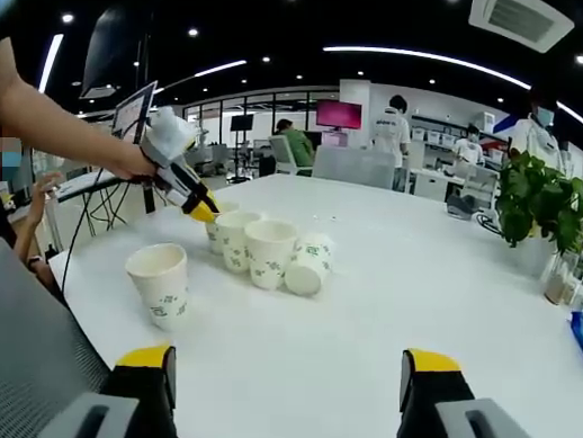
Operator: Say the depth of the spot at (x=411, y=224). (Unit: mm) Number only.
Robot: 661
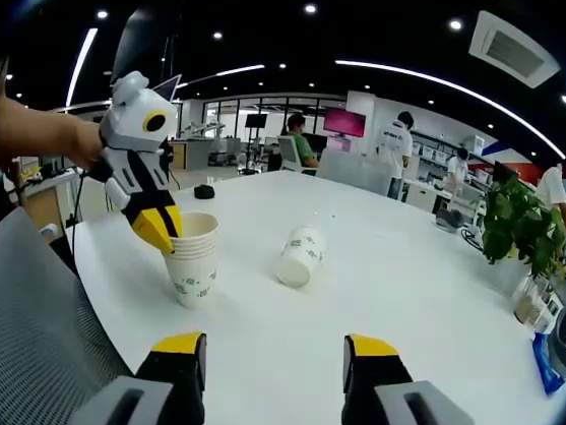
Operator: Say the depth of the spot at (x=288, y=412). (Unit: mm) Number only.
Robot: 131
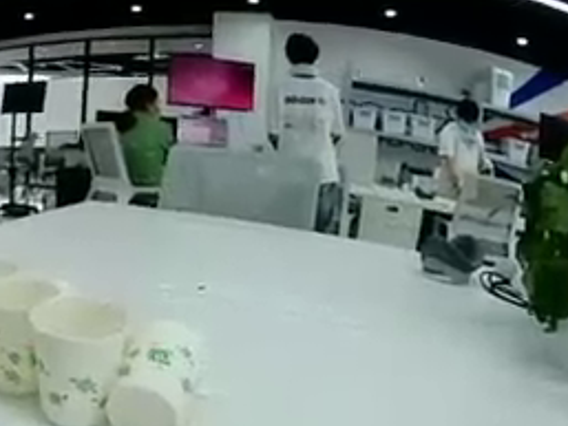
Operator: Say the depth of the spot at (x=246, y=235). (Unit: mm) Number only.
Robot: 1105
